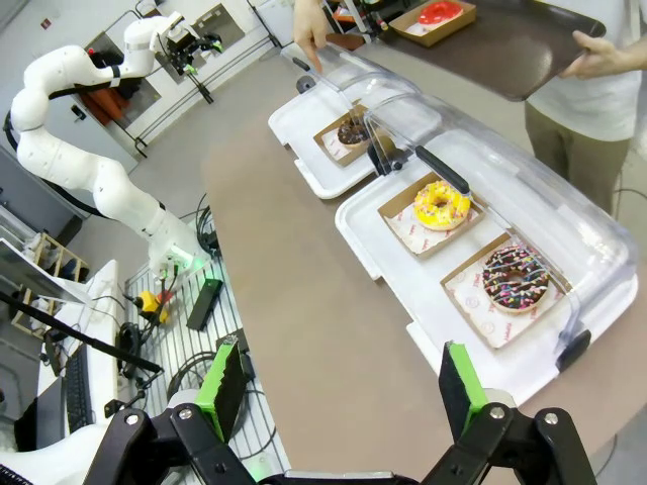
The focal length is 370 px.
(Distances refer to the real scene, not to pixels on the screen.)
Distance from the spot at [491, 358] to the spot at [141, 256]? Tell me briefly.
Best guess: 251.5 centimetres.
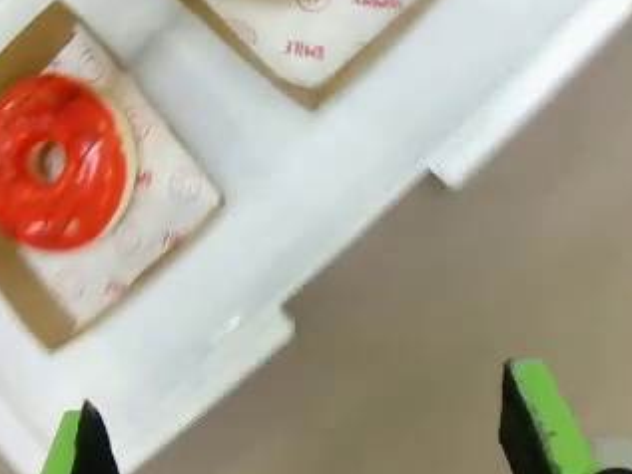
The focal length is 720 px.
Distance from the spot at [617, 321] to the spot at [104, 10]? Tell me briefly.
Best guess: 31.6 centimetres.
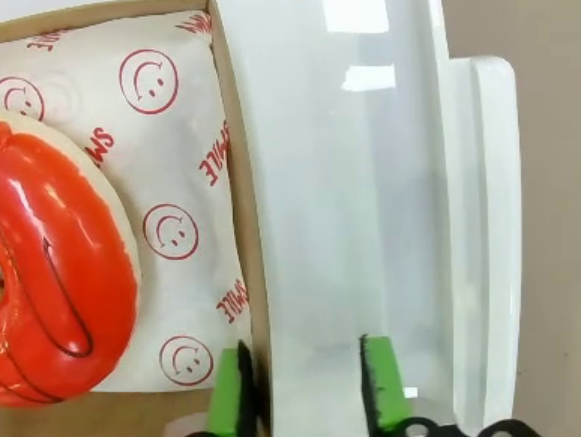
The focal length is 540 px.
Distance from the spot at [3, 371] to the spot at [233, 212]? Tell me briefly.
Best guess: 8.1 centimetres.
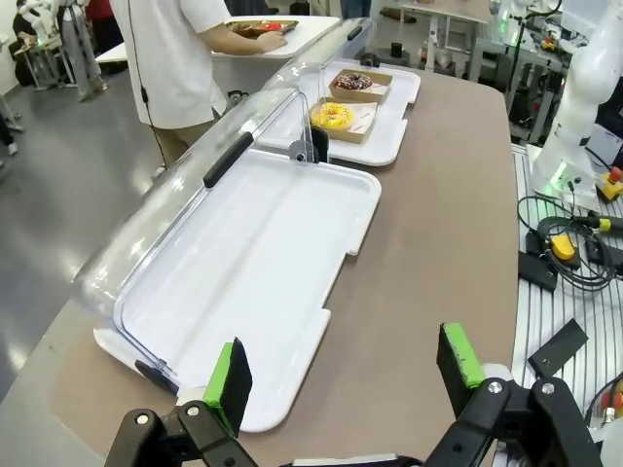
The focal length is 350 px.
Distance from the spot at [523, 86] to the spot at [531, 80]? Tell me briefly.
Best guess: 14.6 centimetres.
